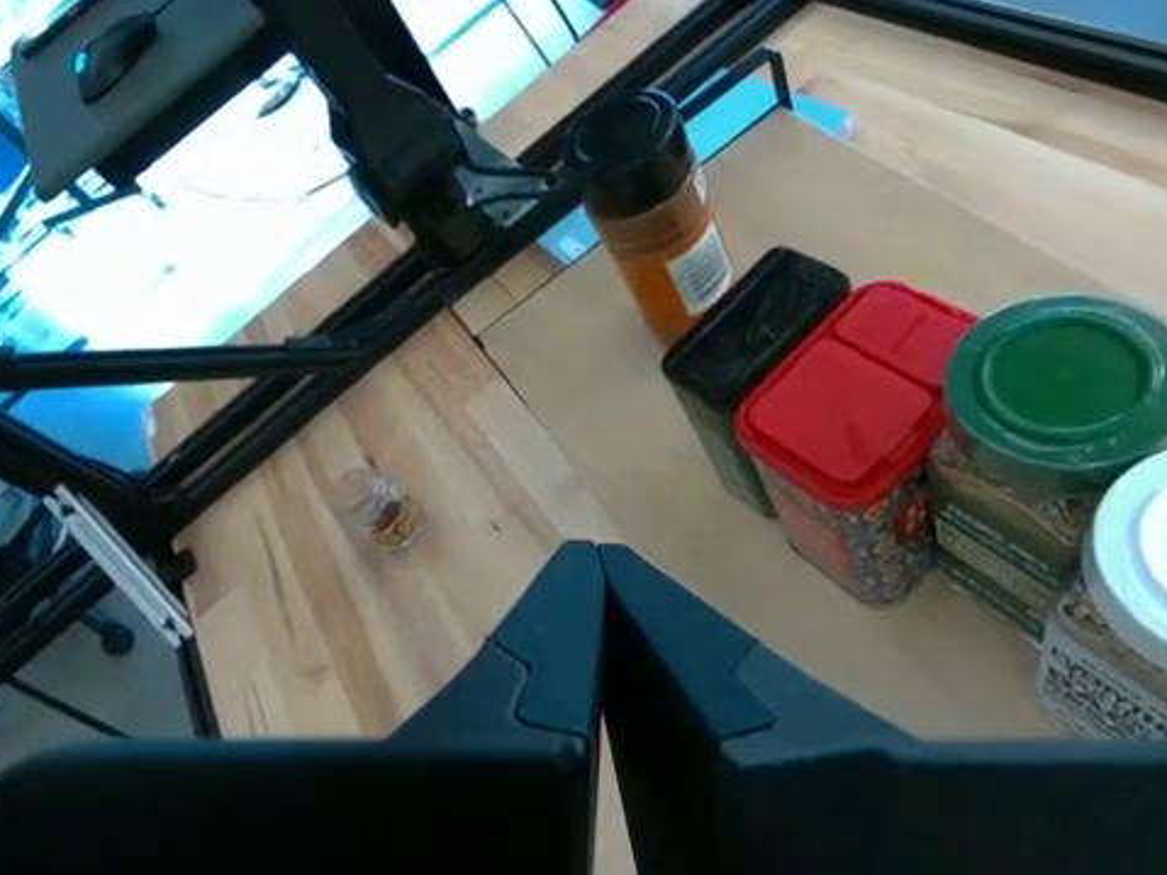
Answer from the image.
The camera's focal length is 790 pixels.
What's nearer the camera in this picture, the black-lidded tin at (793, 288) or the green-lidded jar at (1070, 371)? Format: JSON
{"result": "green-lidded jar"}
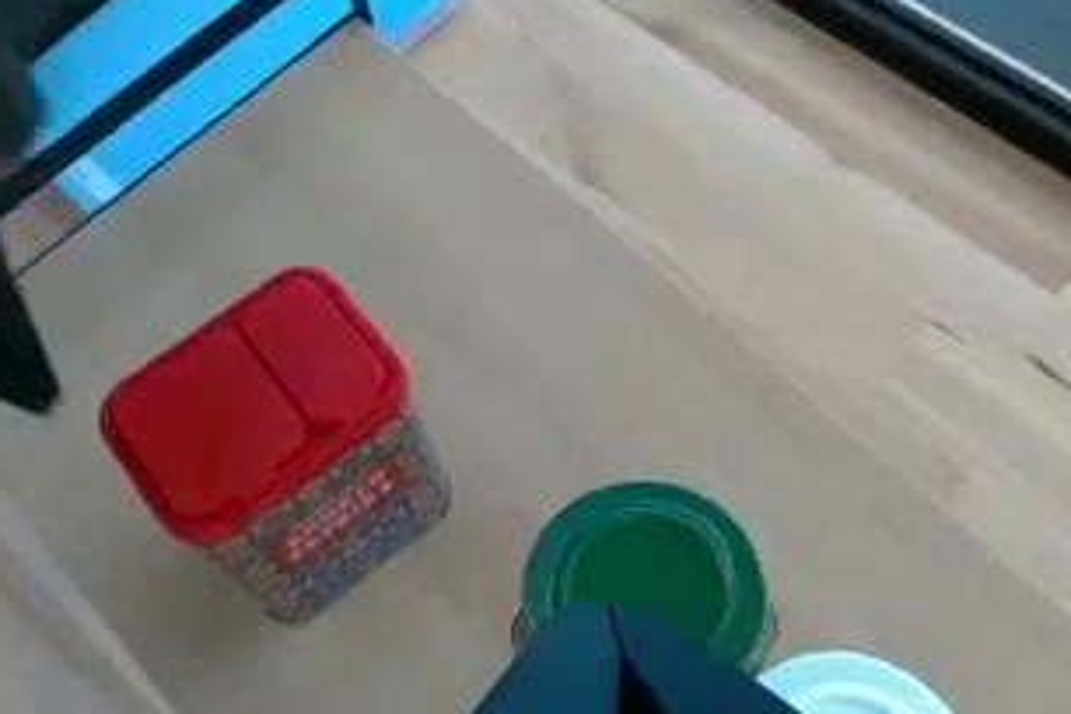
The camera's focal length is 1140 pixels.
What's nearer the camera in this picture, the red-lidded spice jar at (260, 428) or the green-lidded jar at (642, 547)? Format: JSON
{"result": "green-lidded jar"}
